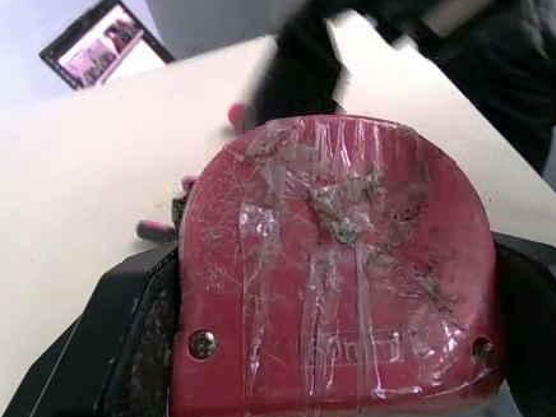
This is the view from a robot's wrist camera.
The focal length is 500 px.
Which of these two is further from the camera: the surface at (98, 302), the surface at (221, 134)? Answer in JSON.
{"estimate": "surface at (221, 134)"}
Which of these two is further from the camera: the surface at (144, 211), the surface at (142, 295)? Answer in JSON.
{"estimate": "surface at (144, 211)"}
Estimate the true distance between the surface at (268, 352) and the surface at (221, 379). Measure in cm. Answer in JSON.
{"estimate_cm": 0.9}
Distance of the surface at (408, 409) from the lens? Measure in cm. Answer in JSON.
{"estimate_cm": 7.8}
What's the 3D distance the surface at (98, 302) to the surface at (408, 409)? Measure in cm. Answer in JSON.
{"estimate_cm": 5.0}
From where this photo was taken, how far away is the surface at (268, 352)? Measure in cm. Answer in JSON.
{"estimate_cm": 8.1}
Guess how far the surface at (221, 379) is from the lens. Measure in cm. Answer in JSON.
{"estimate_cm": 8.0}
